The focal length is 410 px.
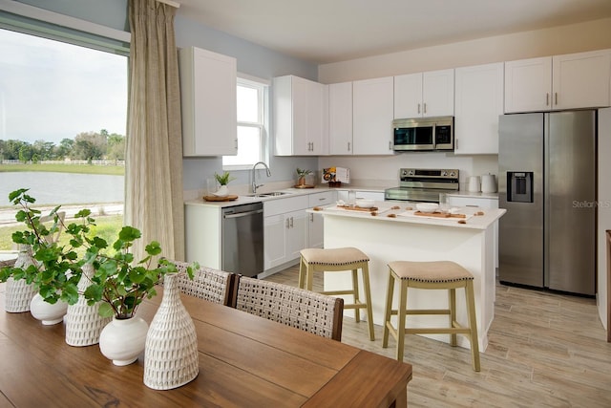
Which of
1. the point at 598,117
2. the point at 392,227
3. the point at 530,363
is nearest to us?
the point at 530,363

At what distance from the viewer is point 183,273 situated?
171 centimetres

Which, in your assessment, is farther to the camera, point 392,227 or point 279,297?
point 392,227

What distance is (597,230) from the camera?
367cm

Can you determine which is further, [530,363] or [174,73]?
[174,73]

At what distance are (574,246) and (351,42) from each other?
10.5ft

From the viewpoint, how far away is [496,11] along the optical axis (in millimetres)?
3920

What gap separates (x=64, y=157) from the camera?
318 centimetres

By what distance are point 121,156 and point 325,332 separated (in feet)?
9.66

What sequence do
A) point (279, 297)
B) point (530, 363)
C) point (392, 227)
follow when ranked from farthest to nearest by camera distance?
point (392, 227)
point (530, 363)
point (279, 297)

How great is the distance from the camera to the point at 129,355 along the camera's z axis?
101 centimetres

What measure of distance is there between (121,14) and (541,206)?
162 inches

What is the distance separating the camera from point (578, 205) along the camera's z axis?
12.3ft

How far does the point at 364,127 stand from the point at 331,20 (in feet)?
5.21

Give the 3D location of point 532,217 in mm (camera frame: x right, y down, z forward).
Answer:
(2180, 128, 3965)

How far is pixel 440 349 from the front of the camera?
8.93ft

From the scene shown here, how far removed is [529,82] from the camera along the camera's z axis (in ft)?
14.0

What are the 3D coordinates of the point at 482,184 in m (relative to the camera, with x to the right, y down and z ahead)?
(2.02, -0.22, 4.70)

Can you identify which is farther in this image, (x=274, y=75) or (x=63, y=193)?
(x=274, y=75)

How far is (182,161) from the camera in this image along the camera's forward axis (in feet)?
13.0

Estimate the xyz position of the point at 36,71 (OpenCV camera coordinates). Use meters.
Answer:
(-1.94, -0.96, 2.97)

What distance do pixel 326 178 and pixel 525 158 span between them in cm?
263

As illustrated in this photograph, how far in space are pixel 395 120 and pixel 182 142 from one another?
8.56 feet
